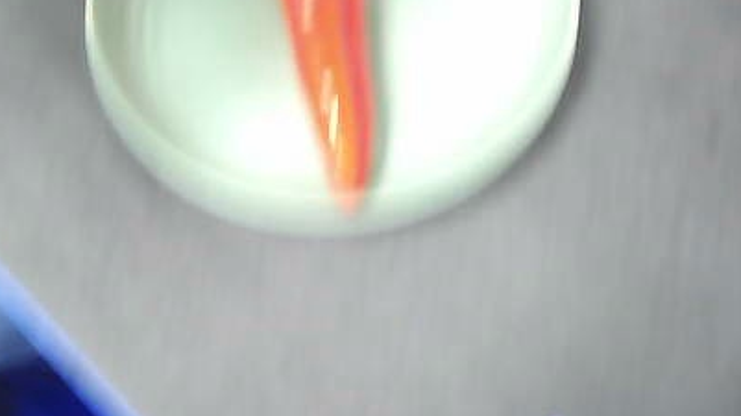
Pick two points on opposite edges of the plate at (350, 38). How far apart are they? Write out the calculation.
Real span ≈ 19.6 cm
Endpoints: (87, 38), (575, 38)
Apparent span = 575 − 87 = 488 px
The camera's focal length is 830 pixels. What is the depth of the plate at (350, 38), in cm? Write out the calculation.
Distance = focal length × real span / apparent span = 830 × 19.6 / 488 = 33.3 cm
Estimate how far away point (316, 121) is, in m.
0.327
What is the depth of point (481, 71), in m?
0.346
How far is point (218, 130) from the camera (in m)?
0.350
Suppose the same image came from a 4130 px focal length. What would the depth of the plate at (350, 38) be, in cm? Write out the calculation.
Distance = focal length × real span / apparent span = 4130 × 19.6 / 488 = 165.9 cm
